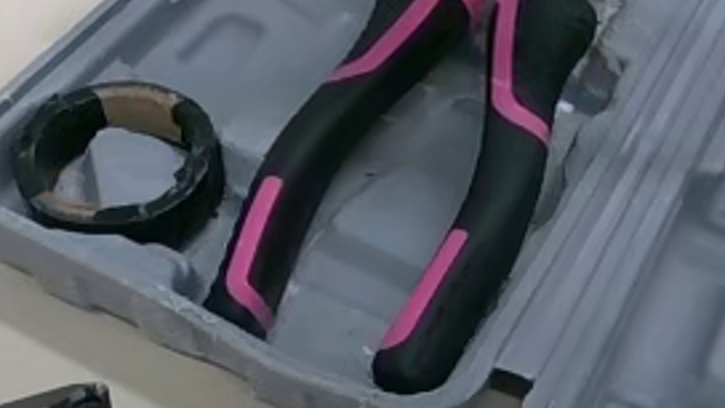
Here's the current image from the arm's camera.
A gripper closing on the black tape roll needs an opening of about 1.7 inches.
